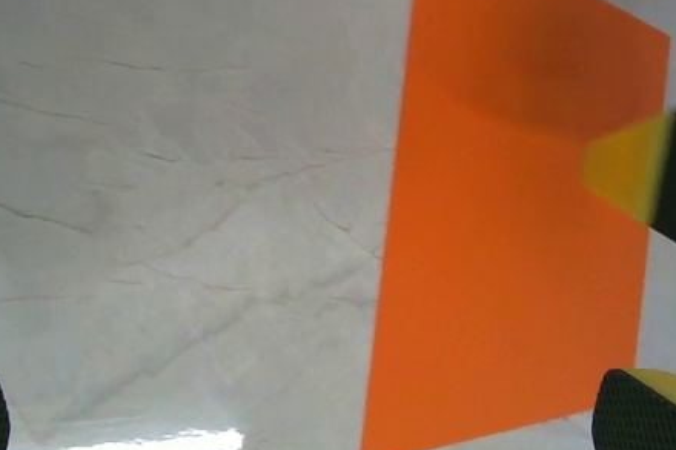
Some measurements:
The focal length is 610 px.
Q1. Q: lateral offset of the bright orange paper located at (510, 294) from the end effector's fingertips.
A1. 9.1 centimeters to the right.

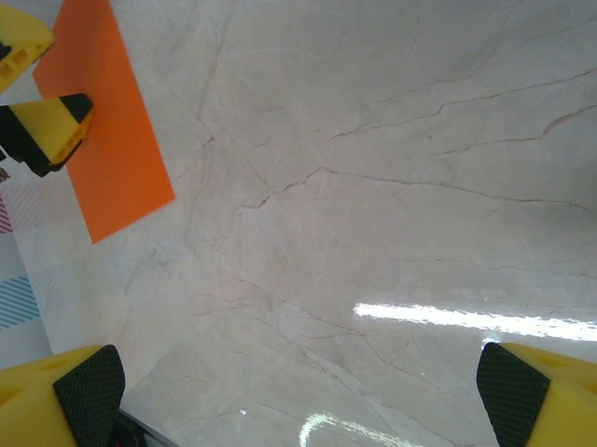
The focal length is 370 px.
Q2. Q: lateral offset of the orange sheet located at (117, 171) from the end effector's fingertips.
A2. 15.9 centimeters to the left.

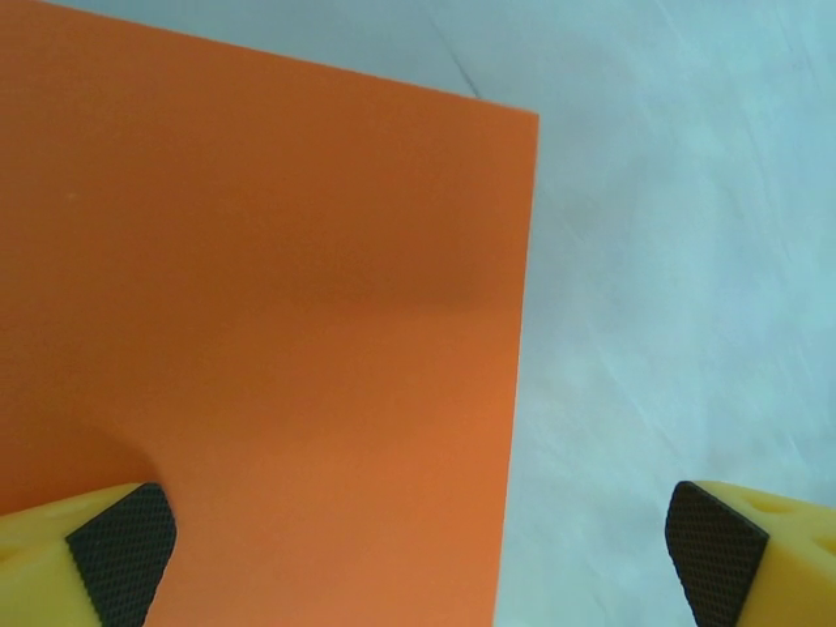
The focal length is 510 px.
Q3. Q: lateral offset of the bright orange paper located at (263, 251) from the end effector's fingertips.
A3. 2.8 centimeters to the left.

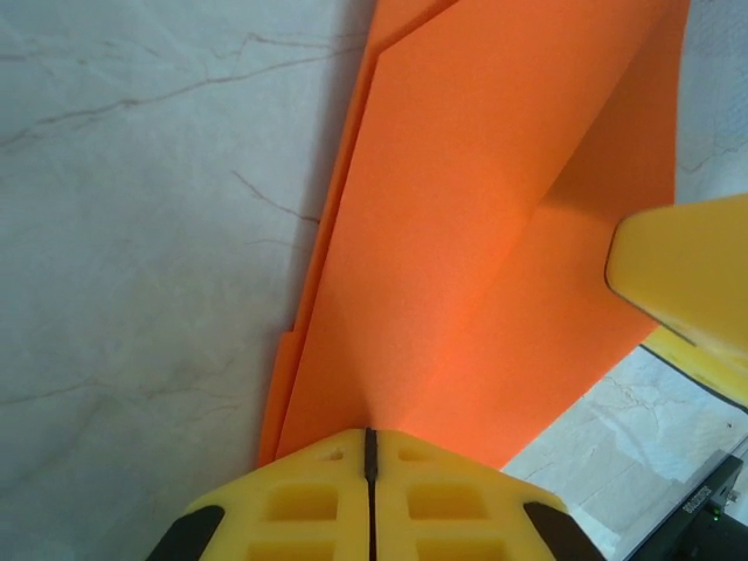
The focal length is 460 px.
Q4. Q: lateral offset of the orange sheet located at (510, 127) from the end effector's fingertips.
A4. 2.5 centimeters to the right.

